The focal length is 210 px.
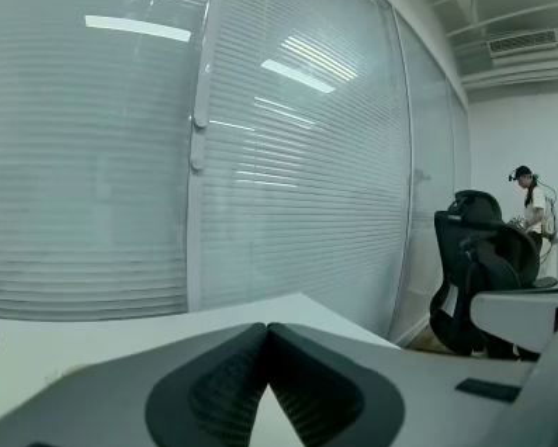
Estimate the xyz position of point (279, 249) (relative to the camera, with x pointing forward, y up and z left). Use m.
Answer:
(0.630, -0.078, 0.000)

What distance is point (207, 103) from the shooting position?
43.4cm

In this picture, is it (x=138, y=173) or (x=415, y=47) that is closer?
(x=138, y=173)

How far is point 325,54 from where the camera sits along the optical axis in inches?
24.98

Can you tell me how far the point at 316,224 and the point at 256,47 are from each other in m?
0.578

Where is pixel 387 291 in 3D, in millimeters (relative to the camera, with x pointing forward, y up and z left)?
(1069, -372, -589)

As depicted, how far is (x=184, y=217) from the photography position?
0.449 metres

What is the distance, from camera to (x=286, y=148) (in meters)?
0.591

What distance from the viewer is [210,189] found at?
48.4cm

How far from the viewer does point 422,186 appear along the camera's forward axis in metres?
1.162

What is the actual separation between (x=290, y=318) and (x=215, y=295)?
0.694 feet

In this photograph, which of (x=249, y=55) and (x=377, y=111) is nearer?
(x=249, y=55)

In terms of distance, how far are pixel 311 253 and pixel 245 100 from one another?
0.512 meters

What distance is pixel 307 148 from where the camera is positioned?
636 mm

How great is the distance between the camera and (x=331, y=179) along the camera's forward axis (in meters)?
0.712

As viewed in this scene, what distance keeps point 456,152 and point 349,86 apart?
5.781 feet

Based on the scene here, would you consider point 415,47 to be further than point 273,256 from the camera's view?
Yes
